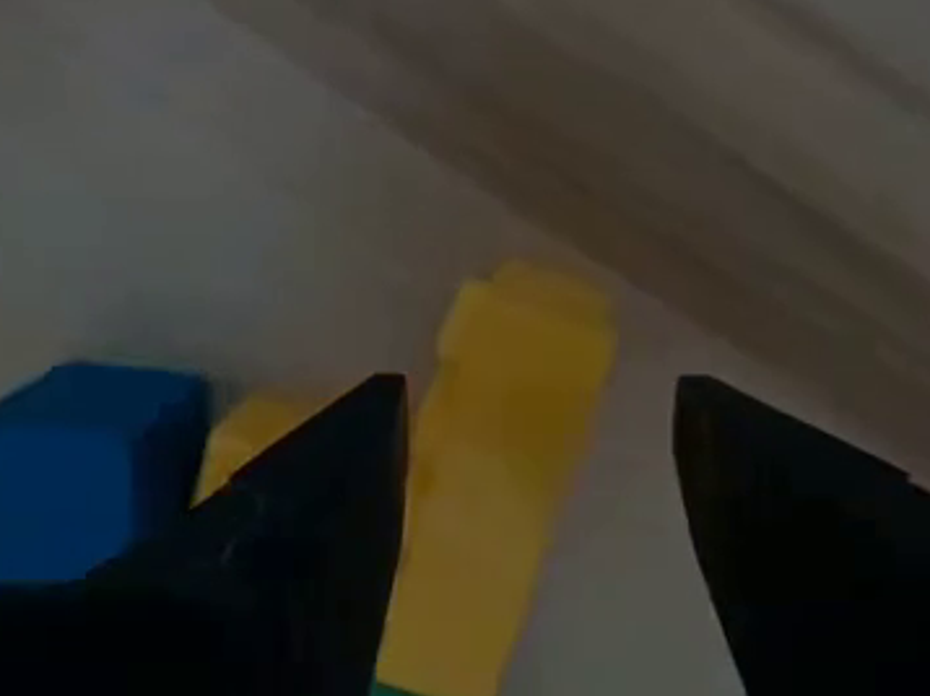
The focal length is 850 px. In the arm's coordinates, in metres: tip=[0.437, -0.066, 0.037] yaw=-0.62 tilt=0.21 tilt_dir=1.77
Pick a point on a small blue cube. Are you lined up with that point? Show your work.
Small blue cube: at (87, 460)
Spot straight below the gripper: (554, 378)
Offset right in the image ~ -0.073 m
Offset up in the image ~ -0.018 m
Image right, in the arm's axes = (cos(yaw), sin(yaw)) = (cos(-0.62), sin(-0.62)) = (0.814, -0.581)
Image up, in the arm's axes = (-sin(yaw), cos(yaw)) = (0.581, 0.814)
Move = offset right * image right + offset up * image up = -0.073 * (0.814, -0.581) + (-0.018) * (0.581, 0.814) = (-0.070, 0.028) m
New position = tip + move = (0.437, -0.066) + (-0.070, 0.028) = (0.367, -0.038) m
Distance to move = sqrt((-0.070)**2 + 0.028**2) = 0.075 m
Lined up (within 0.02 m)? 0.075 >= 0.02, so no
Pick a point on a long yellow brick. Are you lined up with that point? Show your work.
Long yellow brick: at (505, 453)
Spot straight below the gripper: (554, 378)
Offset right in the image ~ -0.006 m
Offset up in the image ~ -0.012 m
Image right, in the arm's axes = (cos(yaw), sin(yaw)) = (cos(-0.62), sin(-0.62)) = (0.814, -0.581)
Image up, in the arm's axes = (-sin(yaw), cos(yaw)) = (0.581, 0.814)
Move = offset right * image right + offset up * image up = -0.006 * (0.814, -0.581) + (-0.012) * (0.581, 0.814) = (-0.012, -0.006) m
New position = tip + move = (0.437, -0.066) + (-0.012, -0.006) = (0.425, -0.072) m
Distance to move = sqrt((-0.012)**2 + (-0.006)**2) = 0.013 m
Lined up (within 0.02 m)? 0.013 < 0.02, so yes
